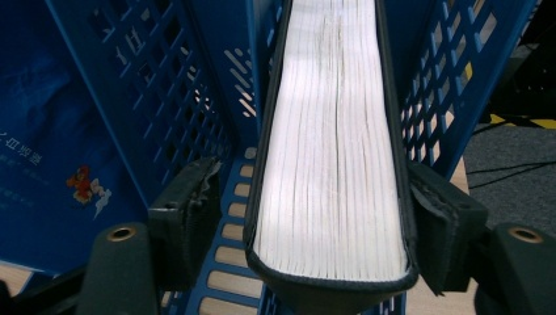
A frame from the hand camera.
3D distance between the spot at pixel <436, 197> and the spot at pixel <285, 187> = 3.9 cm
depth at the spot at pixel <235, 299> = 25.5 cm
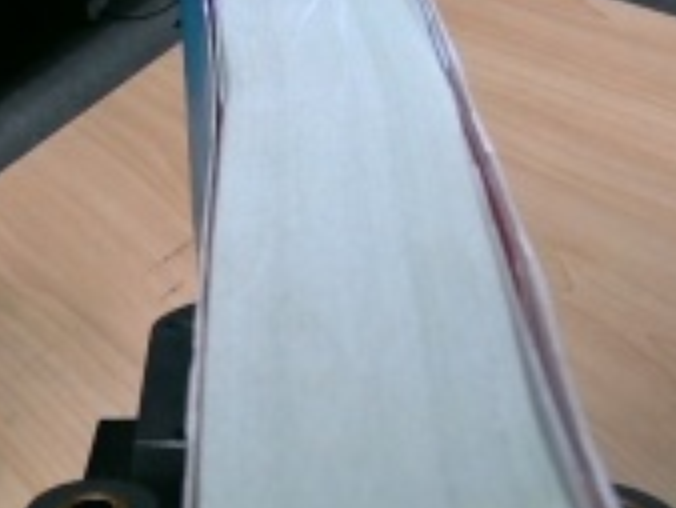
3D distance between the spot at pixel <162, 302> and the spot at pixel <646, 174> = 23.7 cm
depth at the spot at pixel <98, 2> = 169.4 cm
